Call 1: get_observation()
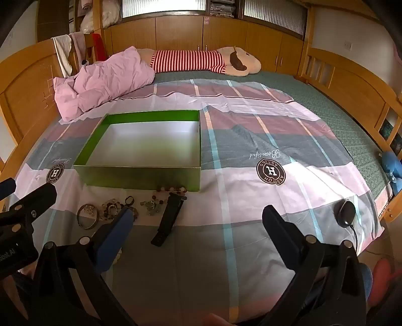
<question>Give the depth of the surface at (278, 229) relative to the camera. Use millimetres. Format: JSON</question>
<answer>{"estimate_mm": 78}</answer>
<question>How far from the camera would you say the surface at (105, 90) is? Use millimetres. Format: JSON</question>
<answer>{"estimate_mm": 563}</answer>
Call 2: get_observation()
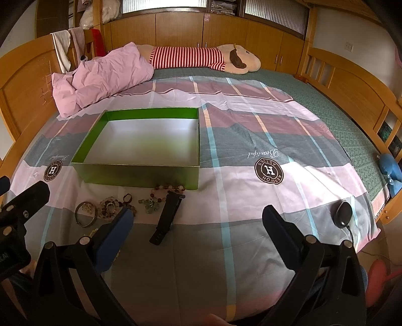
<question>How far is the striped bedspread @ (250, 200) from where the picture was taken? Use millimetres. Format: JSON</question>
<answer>{"estimate_mm": 298}</answer>
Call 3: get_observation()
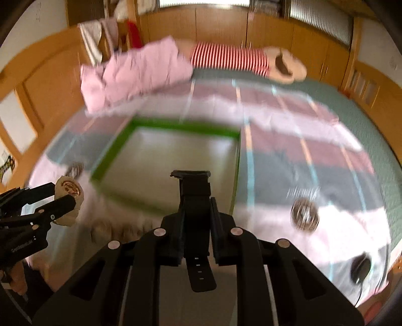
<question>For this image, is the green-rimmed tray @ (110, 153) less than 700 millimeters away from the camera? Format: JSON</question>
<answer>{"estimate": true}</answer>
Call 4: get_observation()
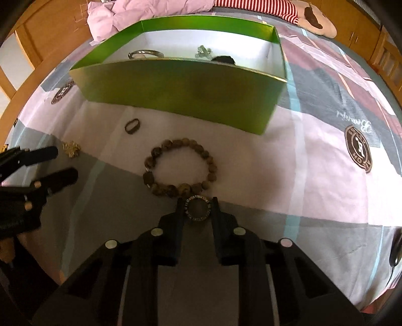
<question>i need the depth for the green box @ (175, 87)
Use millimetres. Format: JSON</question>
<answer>{"estimate_mm": 131}</answer>
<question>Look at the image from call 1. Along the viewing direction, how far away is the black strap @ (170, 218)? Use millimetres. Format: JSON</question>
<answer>{"estimate_mm": 248}</answer>
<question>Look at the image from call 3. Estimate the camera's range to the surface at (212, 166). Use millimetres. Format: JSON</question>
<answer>{"estimate_mm": 354}</answer>
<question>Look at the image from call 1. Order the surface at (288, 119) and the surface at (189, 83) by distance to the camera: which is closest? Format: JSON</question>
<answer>{"estimate": "surface at (288, 119)"}</answer>
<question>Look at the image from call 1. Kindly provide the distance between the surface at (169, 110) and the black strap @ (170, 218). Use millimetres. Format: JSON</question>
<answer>{"estimate_mm": 277}</answer>
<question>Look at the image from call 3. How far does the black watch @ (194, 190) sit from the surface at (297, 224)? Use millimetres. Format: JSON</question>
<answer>{"estimate_mm": 261}</answer>
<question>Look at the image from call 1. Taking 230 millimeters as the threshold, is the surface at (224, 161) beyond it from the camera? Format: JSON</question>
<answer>{"estimate": true}</answer>
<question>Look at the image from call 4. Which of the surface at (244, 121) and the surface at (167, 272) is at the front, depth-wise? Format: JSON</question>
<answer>{"estimate": "surface at (167, 272)"}</answer>
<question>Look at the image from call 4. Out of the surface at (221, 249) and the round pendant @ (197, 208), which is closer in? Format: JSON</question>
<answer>{"estimate": "surface at (221, 249)"}</answer>
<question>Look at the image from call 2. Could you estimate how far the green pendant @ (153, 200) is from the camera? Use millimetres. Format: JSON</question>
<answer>{"estimate_mm": 287}</answer>
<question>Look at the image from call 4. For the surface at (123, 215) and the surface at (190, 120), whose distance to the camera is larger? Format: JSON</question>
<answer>{"estimate": "surface at (190, 120)"}</answer>
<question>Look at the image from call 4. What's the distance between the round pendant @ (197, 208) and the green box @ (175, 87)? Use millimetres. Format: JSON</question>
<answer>{"estimate_mm": 110}</answer>
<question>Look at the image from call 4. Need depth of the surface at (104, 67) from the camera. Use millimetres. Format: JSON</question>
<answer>{"estimate_mm": 121}</answer>
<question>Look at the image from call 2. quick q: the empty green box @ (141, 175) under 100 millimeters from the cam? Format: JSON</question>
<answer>{"estimate": false}</answer>
